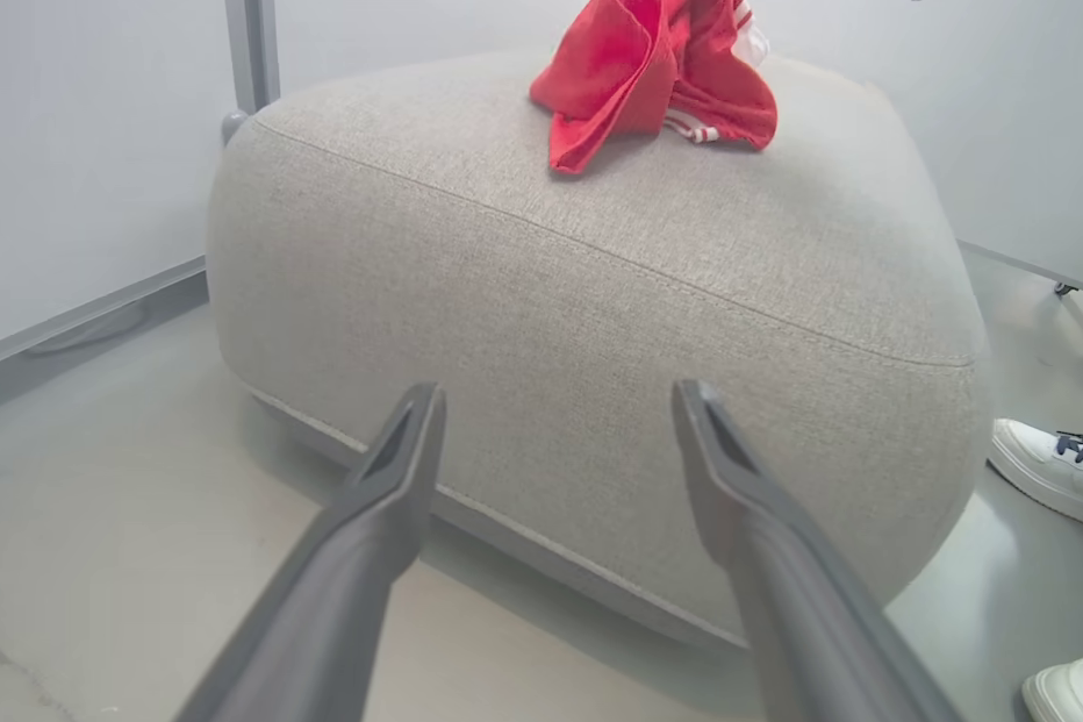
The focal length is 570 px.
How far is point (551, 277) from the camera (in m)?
0.322
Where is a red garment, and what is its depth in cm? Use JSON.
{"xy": [643, 72], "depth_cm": 33.4}
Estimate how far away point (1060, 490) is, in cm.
70.1
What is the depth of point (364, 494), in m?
0.080
